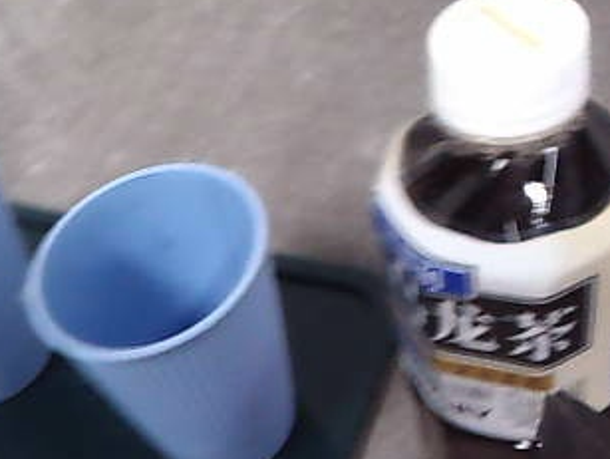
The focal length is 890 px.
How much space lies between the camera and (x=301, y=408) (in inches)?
14.55

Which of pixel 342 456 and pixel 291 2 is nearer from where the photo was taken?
pixel 342 456

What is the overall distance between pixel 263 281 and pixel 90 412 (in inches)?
5.40

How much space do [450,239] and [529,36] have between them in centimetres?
4.6

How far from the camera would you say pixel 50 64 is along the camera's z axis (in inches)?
22.23

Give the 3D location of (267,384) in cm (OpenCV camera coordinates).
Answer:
(-1.4, 5.6, 32.4)

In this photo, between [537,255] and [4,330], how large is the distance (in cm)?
24.7

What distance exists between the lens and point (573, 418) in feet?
0.383

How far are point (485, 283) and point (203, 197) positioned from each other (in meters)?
0.142

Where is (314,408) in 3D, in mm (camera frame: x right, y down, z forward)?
(4, 73, 368)

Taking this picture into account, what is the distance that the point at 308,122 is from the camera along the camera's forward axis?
1.585 ft

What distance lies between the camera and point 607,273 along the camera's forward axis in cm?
20.8

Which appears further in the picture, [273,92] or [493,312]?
[273,92]

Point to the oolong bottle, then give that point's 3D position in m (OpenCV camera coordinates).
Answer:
[517,273], at (0.046, 0.010, 0.203)

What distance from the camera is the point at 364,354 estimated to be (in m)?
0.381

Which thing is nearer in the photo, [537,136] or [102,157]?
[537,136]

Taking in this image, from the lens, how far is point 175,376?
0.927 feet

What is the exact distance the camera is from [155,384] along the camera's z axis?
0.932ft
